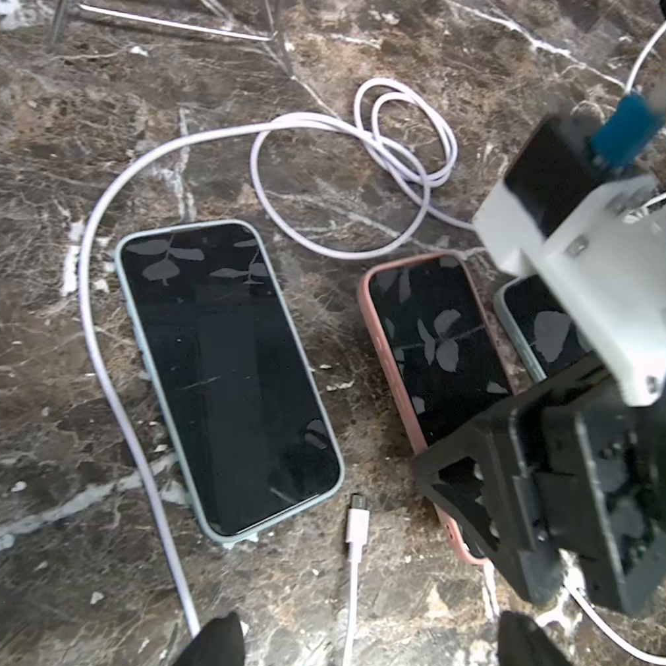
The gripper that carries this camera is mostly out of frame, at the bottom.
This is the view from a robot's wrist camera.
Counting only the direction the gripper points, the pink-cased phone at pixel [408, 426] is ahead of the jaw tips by 5.3 in.
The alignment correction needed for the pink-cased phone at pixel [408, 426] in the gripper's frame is 0.8 in right and 1.4 in down.
